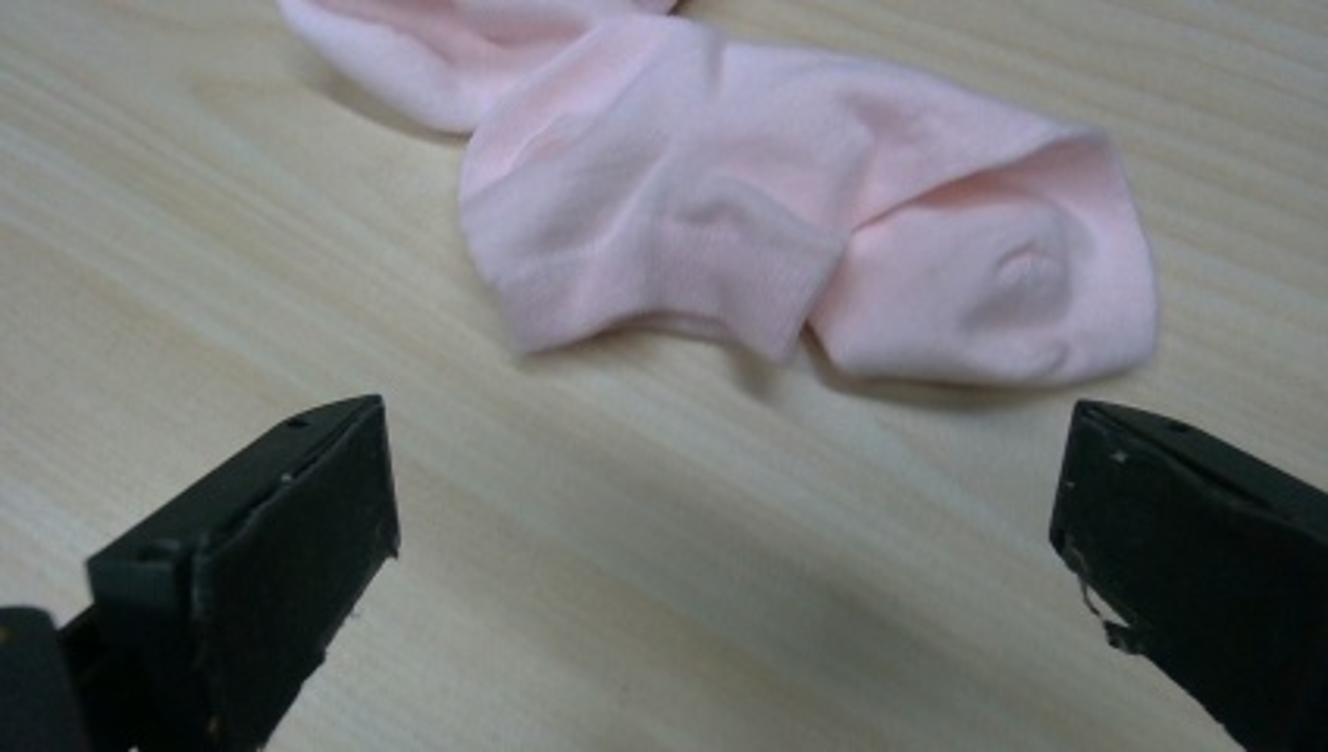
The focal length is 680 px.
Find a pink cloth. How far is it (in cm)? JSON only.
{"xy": [725, 189], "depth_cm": 13.7}
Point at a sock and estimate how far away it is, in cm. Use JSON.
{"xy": [436, 54], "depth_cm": 16.6}
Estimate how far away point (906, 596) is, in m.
0.130
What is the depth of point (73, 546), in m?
0.141
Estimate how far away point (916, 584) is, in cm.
13.0
